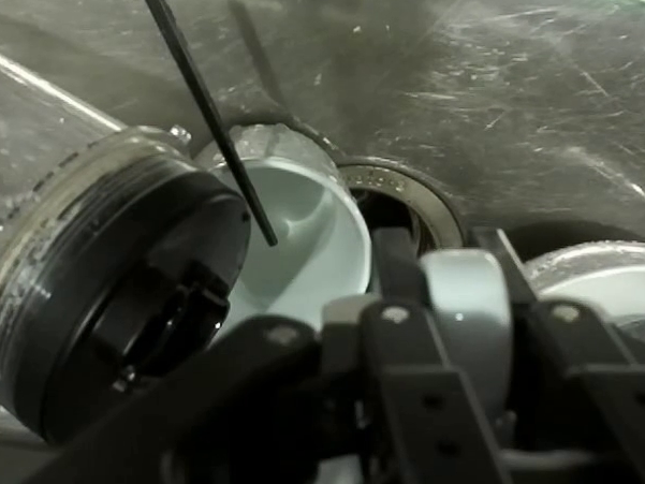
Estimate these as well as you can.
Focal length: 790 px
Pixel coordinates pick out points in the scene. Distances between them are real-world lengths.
* **point 510,123–point 44,338 distance:** 0.241 m
* **point 620,181/point 31,280 farther from lens:** point 620,181
* **distance between point 385,133 and point 31,280:** 0.200 m
* **sensor-to-point 510,123 distance:** 0.369 m
* **depth at point 590,348:** 0.120 m
* **point 44,338 depth:** 0.212 m
